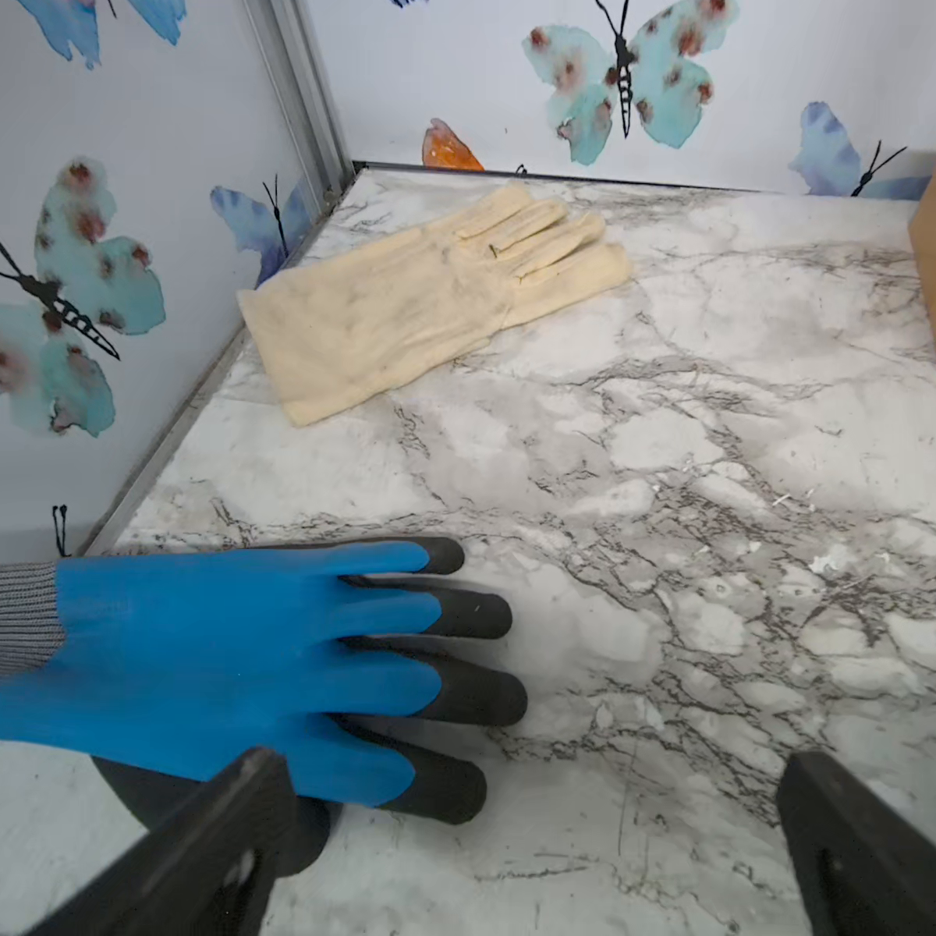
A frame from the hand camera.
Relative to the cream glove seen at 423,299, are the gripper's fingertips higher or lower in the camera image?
The gripper's fingertips are lower in the camera image.
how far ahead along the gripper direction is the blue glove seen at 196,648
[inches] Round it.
Approx. 4 inches.
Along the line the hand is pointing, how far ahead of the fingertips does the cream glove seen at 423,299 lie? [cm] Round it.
I'd say 29 centimetres.
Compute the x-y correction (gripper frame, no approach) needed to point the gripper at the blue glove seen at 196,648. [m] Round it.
In gripper coordinates, pointing the fingers straight at the blue glove seen at 196,648 calls for a shift of 0.13 metres left and 0.06 metres down.
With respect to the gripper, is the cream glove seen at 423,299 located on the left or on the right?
Left, judging by the image.
